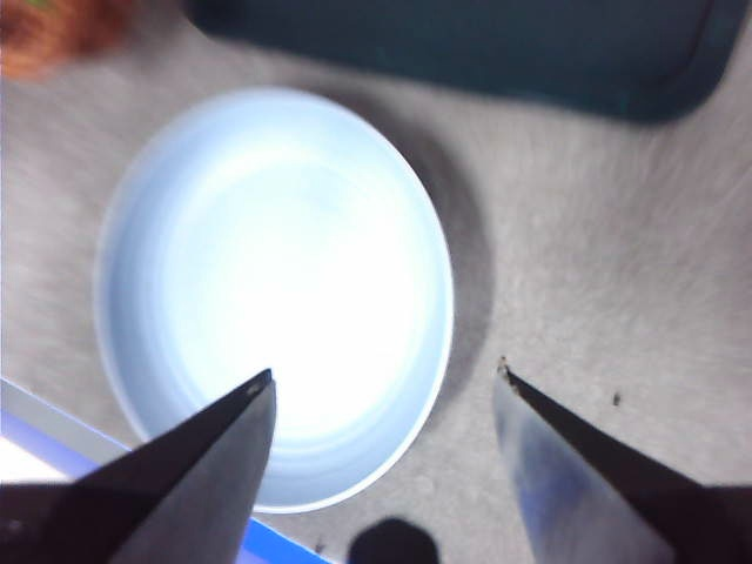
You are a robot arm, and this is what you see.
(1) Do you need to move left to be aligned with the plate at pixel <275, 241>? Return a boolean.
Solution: true
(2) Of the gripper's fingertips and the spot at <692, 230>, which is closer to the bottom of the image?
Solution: the gripper's fingertips
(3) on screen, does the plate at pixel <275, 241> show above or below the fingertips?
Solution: above
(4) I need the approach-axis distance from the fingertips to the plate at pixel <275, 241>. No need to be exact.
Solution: 0.15 m
